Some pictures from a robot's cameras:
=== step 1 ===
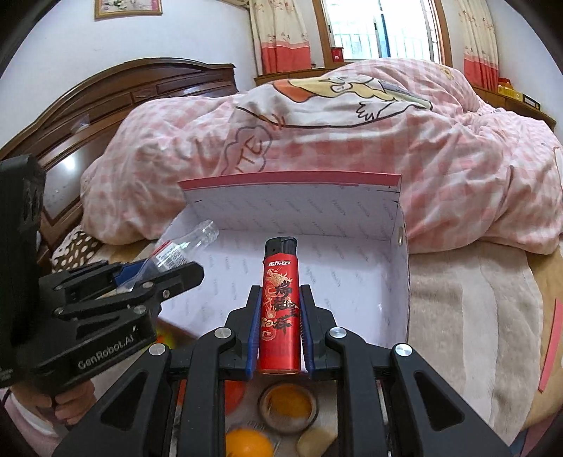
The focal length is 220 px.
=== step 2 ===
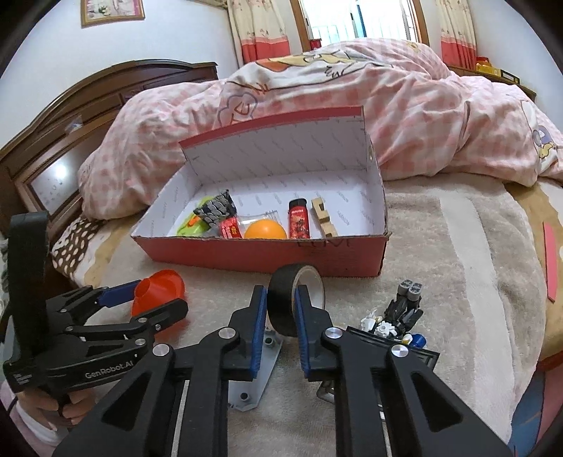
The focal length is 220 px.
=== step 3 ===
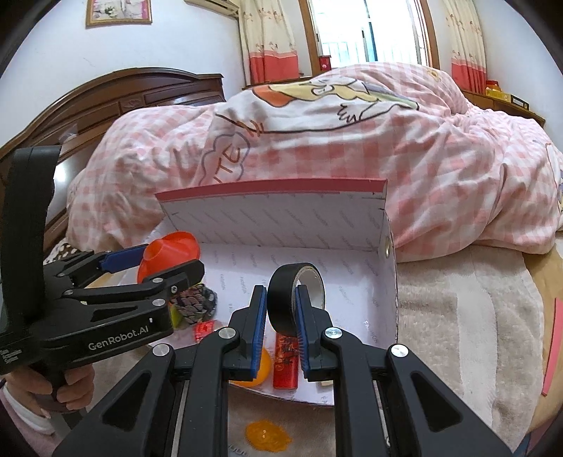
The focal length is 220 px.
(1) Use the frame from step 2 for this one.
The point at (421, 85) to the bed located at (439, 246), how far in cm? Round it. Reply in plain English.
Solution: I get 23 centimeters.
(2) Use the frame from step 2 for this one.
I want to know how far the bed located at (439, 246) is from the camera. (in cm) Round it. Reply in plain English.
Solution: Close to 17 centimeters.
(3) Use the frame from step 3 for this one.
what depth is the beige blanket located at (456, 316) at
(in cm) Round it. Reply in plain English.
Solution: 15 centimeters or so.
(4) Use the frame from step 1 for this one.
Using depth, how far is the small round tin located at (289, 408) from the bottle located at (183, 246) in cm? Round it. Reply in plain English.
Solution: They're about 15 centimeters apart.
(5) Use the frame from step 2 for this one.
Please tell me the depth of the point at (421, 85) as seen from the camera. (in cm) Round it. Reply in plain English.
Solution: It's 20 centimeters away.
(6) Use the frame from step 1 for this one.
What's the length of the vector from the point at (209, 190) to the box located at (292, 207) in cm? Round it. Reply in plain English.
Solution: About 11 centimeters, straight-line.
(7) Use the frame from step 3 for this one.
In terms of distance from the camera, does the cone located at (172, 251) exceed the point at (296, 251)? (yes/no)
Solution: no
